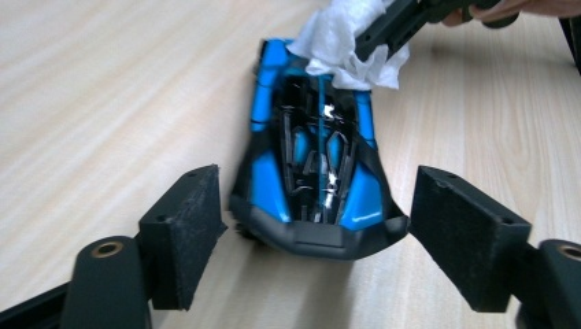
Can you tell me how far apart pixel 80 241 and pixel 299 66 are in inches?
5.04

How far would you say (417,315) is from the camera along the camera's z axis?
124mm

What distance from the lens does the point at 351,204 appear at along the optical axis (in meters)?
0.12

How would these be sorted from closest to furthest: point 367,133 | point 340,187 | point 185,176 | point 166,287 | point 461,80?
point 166,287 → point 185,176 → point 340,187 → point 367,133 → point 461,80

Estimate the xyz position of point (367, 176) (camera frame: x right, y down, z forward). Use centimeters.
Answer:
(3.2, 0.5, 12.5)

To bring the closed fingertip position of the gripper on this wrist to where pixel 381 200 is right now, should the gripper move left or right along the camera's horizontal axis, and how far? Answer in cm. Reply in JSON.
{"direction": "right", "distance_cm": 2.3}

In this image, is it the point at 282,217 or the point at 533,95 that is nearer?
the point at 282,217

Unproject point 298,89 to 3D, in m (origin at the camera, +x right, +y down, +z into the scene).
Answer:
(0.004, -0.037, 0.146)

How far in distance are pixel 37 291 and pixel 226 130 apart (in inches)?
4.05

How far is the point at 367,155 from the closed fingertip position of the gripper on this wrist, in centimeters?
3.2

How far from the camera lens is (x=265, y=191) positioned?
0.11 m

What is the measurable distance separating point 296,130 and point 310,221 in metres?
0.04

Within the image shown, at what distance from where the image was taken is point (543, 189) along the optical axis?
17.6 cm

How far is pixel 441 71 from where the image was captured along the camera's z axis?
22.9 cm

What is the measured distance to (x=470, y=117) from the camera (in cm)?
20.3

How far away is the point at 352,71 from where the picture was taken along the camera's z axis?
15.0cm

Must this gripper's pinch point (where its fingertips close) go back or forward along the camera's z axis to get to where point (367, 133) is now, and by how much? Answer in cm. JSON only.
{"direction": "forward", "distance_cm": 2.7}

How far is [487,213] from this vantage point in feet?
0.22

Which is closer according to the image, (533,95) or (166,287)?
(166,287)

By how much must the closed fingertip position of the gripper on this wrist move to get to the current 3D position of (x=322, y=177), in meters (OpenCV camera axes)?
(0.003, -0.002, 0.005)

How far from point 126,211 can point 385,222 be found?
0.11m

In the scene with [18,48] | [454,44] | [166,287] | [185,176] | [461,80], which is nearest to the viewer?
[166,287]

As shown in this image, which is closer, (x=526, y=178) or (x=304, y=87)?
(x=304, y=87)

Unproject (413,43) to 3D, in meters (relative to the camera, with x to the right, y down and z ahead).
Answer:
(0.102, -0.101, 0.246)

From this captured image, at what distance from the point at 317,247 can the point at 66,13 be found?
0.745 ft

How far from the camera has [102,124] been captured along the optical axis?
0.15m

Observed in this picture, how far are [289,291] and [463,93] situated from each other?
191 mm
